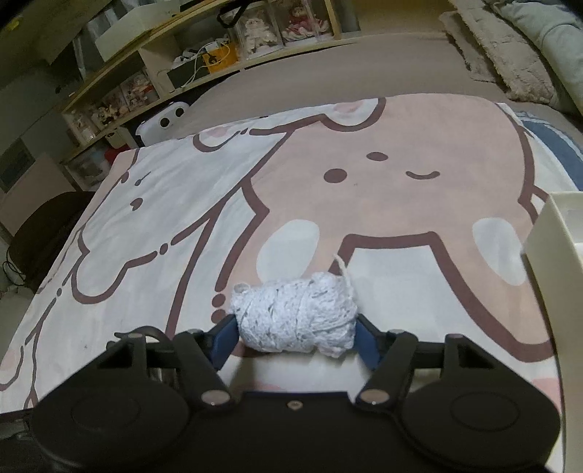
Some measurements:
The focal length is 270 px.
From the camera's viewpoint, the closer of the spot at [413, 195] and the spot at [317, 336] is the spot at [317, 336].
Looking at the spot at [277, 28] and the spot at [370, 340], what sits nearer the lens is the spot at [370, 340].
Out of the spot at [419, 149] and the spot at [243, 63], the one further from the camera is the spot at [243, 63].
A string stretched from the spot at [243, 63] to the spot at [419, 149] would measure 31.4 in.
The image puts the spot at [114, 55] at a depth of 25.3 in.
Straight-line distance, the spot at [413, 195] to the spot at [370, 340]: 6.1 in.
